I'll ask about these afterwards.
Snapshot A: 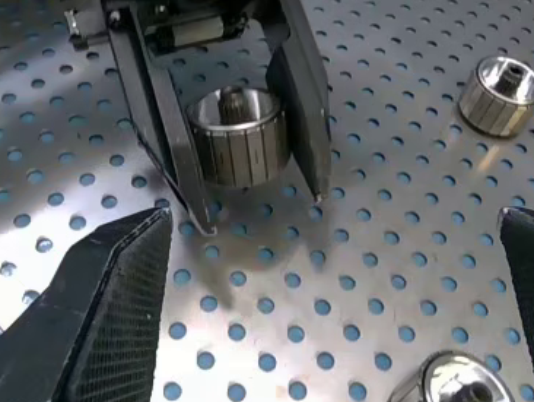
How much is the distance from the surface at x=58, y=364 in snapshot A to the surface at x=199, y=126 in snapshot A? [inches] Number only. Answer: 5.8
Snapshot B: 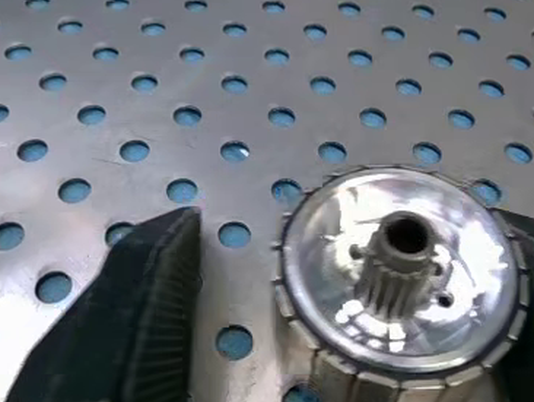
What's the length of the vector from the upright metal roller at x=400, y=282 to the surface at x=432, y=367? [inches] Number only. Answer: 0.5
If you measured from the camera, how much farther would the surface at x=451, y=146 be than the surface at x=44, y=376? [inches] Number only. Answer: 2.4
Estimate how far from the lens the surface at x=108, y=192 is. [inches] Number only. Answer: 4.5
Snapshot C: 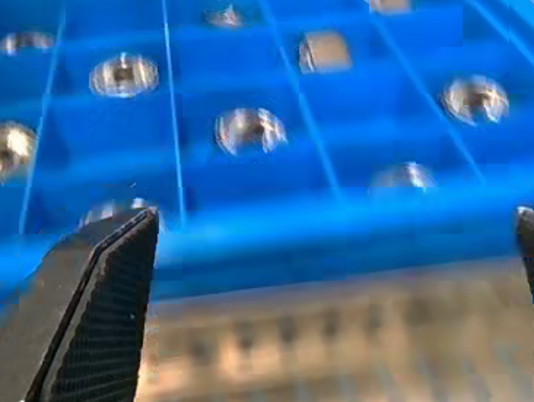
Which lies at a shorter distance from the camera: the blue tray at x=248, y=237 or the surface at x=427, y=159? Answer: blue tray at x=248, y=237
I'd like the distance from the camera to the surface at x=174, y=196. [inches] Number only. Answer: 8.8
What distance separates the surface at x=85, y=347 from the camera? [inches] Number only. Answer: 2.7
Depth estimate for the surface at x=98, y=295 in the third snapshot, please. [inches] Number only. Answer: 2.9
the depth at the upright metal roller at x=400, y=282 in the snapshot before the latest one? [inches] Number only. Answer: 3.0
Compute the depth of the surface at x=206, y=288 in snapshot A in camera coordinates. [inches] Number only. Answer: 8.4
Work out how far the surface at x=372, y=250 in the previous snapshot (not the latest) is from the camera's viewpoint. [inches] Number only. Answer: 3.1
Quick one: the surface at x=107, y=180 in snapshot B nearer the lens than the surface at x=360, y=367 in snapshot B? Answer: no
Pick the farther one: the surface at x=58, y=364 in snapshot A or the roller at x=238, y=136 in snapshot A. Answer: roller at x=238, y=136 in snapshot A
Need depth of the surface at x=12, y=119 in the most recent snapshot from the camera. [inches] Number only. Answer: 9.7
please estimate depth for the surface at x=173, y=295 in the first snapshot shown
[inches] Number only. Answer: 8.3
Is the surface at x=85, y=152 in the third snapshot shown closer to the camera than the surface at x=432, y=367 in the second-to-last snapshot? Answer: no
